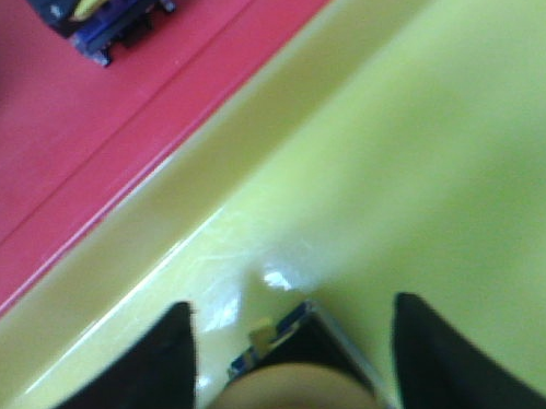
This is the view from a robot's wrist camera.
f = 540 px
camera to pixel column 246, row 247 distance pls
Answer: 0.166 m.
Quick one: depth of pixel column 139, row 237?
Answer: 0.155 m.
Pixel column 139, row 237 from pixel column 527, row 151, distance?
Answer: 0.116 m.
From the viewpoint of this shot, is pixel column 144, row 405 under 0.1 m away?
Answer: Yes.
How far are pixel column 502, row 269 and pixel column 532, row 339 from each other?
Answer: 0.021 m.
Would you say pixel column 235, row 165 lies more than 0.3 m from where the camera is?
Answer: No.
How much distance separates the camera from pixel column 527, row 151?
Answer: 0.158 m.
